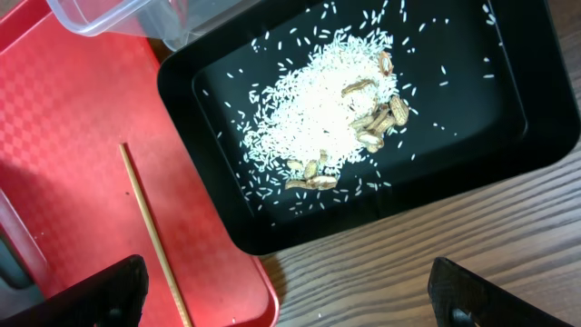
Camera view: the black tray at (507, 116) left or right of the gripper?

Confirmed: right.

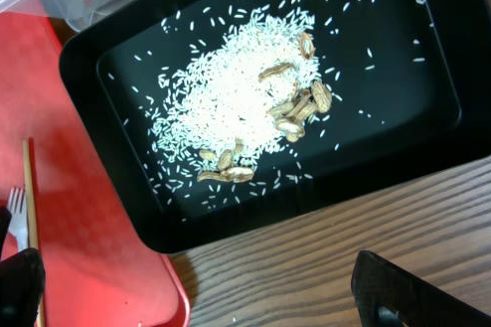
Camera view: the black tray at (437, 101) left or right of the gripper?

Confirmed: right.

